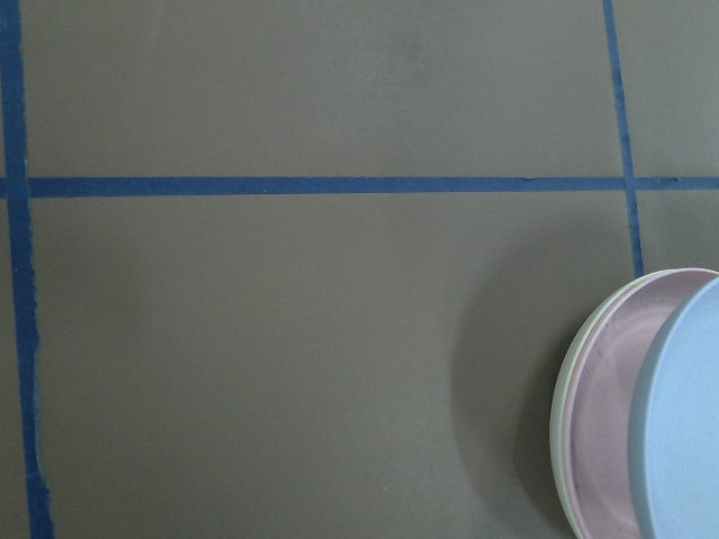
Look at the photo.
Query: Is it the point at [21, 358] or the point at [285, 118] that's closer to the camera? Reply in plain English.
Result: Of the point at [285, 118] and the point at [21, 358], the one nearer the lens is the point at [21, 358].
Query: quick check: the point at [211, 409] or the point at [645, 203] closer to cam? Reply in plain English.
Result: Comparing the point at [211, 409] and the point at [645, 203], the smaller distance from the camera belongs to the point at [211, 409].
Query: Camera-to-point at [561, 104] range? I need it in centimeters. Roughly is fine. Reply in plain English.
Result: Measured from the camera, the point at [561, 104] is 37cm away.
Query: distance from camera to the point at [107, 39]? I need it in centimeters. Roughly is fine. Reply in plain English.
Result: From where the picture was taken, the point at [107, 39] is about 27cm away.
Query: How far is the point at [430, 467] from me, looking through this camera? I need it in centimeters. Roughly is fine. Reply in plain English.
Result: The camera depth at the point at [430, 467] is 32cm.
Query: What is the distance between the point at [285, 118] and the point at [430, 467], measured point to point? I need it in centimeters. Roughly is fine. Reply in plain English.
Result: The actual distance between the point at [285, 118] and the point at [430, 467] is close to 22cm.
